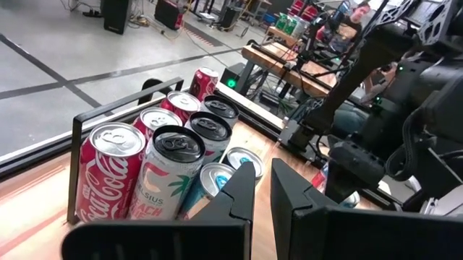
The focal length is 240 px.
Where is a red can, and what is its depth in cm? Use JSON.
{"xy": [201, 87], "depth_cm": 63.6}
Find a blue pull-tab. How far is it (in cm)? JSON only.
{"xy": [221, 178], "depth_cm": 24.8}
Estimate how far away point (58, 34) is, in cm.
254.7
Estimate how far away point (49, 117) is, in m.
1.592
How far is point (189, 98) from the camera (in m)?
0.381
